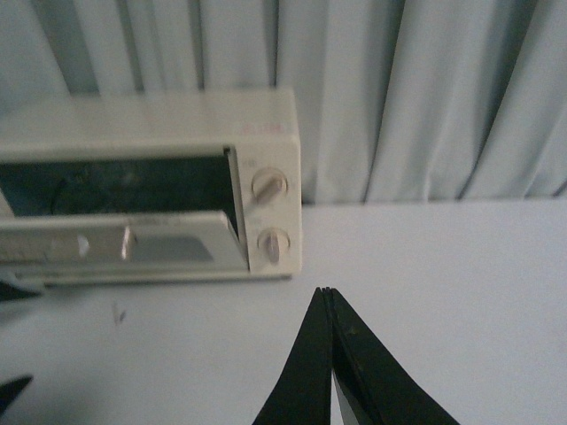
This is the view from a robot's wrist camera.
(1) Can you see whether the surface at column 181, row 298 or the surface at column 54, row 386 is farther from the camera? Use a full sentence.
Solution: Comparing the surface at column 181, row 298 with the surface at column 54, row 386, the object at greater depth is the surface at column 181, row 298.
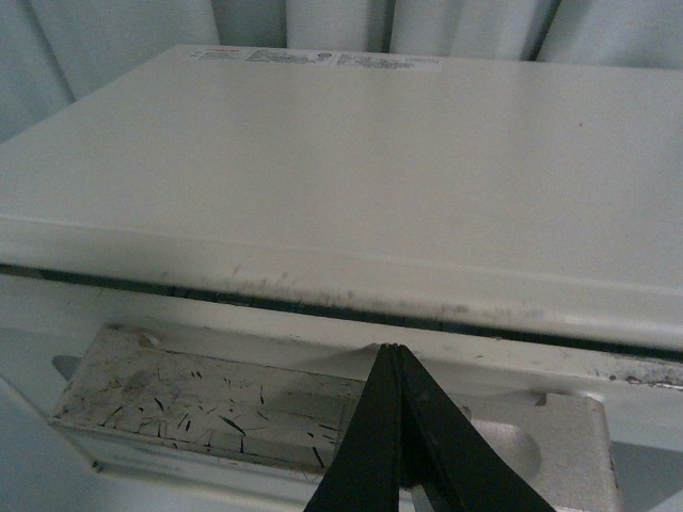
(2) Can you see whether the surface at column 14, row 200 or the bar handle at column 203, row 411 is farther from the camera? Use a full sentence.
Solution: Comparing the surface at column 14, row 200 with the bar handle at column 203, row 411, the object at greater depth is the surface at column 14, row 200.
